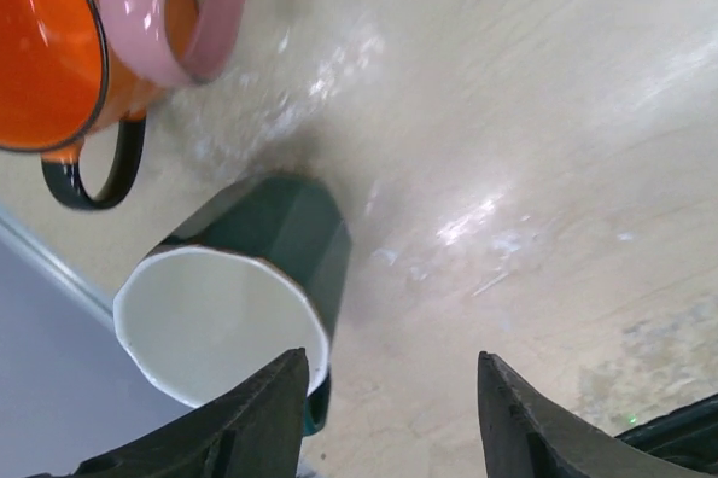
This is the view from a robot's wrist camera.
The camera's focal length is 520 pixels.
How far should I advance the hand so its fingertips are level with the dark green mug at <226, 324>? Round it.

2 in

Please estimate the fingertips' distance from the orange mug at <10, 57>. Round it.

8 in

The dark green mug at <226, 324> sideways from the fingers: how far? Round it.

3 in to the left

